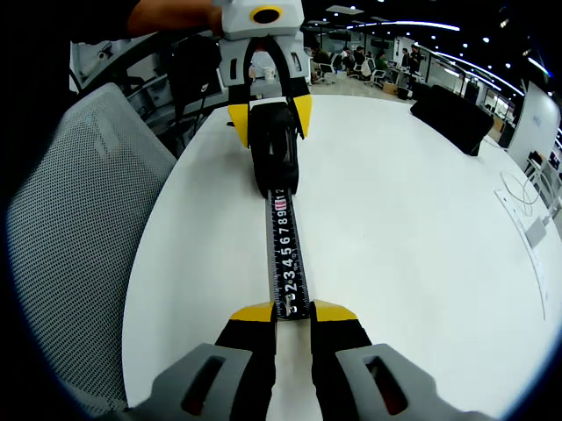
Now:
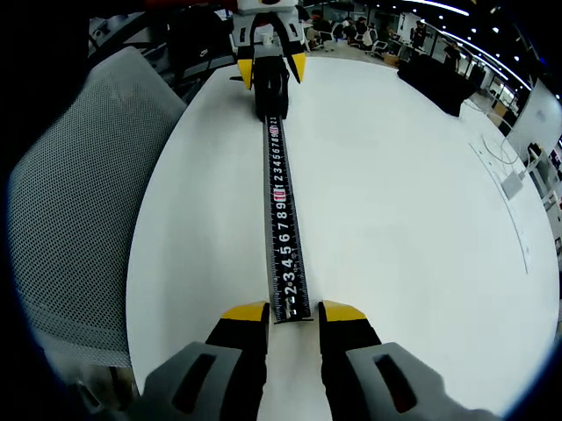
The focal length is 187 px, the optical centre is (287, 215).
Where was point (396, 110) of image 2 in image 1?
[420, 163]
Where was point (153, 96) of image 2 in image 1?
[137, 147]
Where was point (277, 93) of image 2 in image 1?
[282, 160]
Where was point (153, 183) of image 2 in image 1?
[137, 271]
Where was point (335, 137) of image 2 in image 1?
[358, 219]
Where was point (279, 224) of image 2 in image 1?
moved
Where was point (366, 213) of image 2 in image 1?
[397, 331]
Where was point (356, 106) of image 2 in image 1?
[378, 164]
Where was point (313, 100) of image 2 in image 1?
[326, 158]
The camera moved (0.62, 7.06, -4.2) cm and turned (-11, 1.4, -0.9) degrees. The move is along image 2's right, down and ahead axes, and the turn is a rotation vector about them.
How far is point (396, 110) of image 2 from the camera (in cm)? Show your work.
Same point in image 1: (420, 163)
Lens distortion: too large to triangulate
Depth by eye: about 26.1 cm
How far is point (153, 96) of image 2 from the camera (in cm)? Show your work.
Same point in image 1: (137, 147)
Lens distortion: too large to triangulate
Depth by eye: about 21.7 cm
